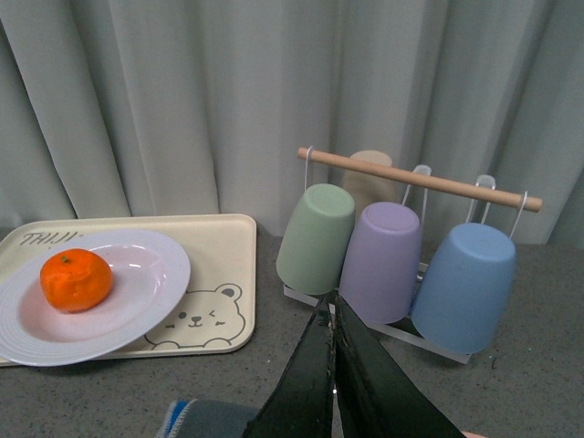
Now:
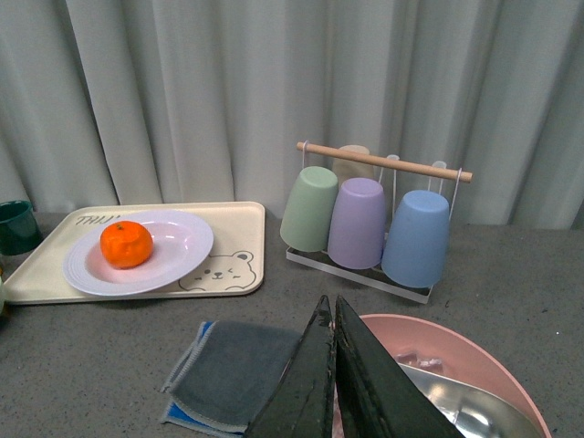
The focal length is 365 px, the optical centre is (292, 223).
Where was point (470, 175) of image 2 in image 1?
[539, 202]
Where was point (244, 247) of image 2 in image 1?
[230, 278]
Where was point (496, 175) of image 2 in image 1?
[540, 186]
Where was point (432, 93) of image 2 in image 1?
[468, 84]
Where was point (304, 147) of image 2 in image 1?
[308, 155]
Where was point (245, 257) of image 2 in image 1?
[232, 293]
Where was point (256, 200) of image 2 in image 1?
[246, 212]
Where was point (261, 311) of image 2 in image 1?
[252, 378]
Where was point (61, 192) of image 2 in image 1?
[3, 204]
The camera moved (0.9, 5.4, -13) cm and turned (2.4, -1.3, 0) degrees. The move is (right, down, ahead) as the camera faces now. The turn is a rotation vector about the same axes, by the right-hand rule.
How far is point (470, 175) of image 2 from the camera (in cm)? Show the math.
Same point in image 1: (539, 202)
Lens distortion: small
Corrected for the turn = (539, 202) rotated by (-2.4, 1.3, 0) degrees = (551, 217)
Disparity in x = 551 - 470 = 81 px
Pixels from centre = 551 - 292 = 259 px
Depth = (focal length * move right - pixels from centre * move ahead) / disparity = (365 * 0.9 - 259 * (-13)) / 81 = (328.5 - (-3367)) / 81 = 3695.5 / 81 = 45.6 cm
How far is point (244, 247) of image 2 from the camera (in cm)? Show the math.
Same point in image 1: (230, 278)
Lens distortion: small
Corrected for the turn = (230, 278) rotated by (-2.4, 1.3, 0) degrees = (238, 294)
Disparity in y = 294 - 247 = 47 px
Pixels from centre = 294 - 223 = 71 px
Depth = (focal length * move down - pixels from centre * move ahead) / disparity = (365 * 5.4 - 71 * (-13)) / 47 = (1971 - (-923)) / 47 = 2894 / 47 = 61.6 cm
